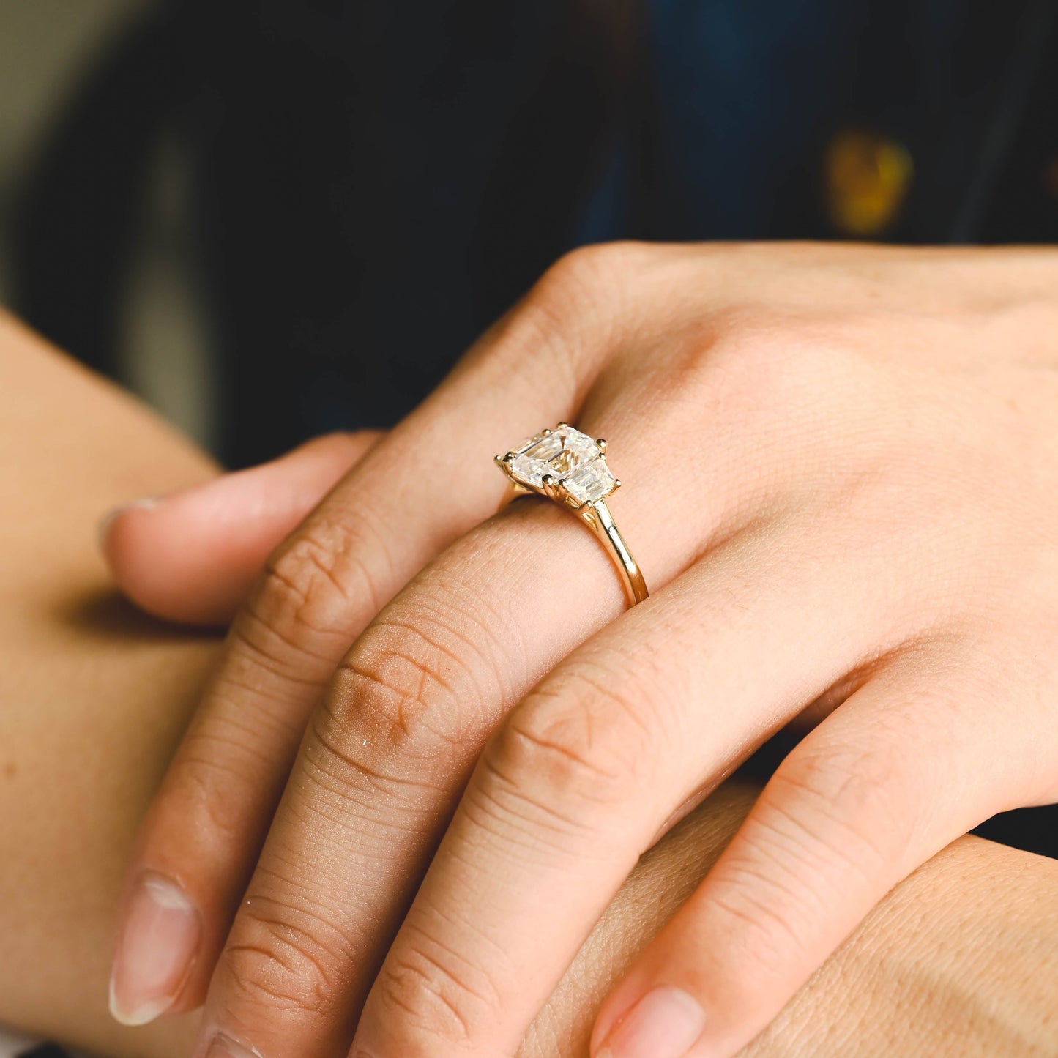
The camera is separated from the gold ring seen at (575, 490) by 6.1 inches.
